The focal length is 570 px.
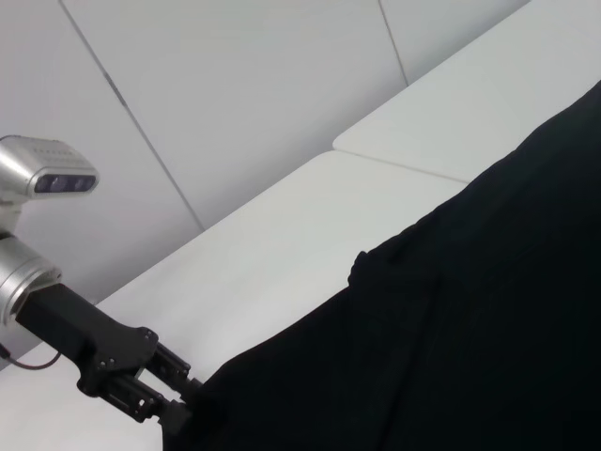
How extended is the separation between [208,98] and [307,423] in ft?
1.616

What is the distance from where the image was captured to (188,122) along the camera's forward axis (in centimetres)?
76.4

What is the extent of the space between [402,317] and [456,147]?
0.269 m

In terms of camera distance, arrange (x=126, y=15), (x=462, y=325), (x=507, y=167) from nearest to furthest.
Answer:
(x=462, y=325)
(x=507, y=167)
(x=126, y=15)

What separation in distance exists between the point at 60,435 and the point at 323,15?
609mm

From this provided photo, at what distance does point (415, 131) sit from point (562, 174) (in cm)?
24.1

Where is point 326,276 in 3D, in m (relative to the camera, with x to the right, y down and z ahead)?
(0.020, 0.048, 0.549)

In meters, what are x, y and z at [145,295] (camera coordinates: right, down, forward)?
(-0.193, 0.082, 0.683)

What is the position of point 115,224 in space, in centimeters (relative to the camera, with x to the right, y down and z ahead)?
(-25.5, -0.4, 76.3)

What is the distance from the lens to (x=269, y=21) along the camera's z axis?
767mm

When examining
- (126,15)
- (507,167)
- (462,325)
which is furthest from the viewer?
(126,15)

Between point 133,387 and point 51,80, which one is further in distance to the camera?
point 51,80

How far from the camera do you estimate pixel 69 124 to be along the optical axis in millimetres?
703

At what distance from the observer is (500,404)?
1.170ft

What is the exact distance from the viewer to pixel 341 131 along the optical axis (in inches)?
34.16

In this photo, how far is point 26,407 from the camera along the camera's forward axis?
59.4 centimetres

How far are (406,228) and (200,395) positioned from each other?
244 millimetres

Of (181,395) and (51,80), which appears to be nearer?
(181,395)

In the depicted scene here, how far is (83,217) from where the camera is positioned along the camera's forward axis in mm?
743

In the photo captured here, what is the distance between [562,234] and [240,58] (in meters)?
0.486

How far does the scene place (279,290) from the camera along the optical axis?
0.565m

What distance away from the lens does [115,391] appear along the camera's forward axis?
0.422 meters

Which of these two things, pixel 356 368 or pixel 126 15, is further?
pixel 126 15
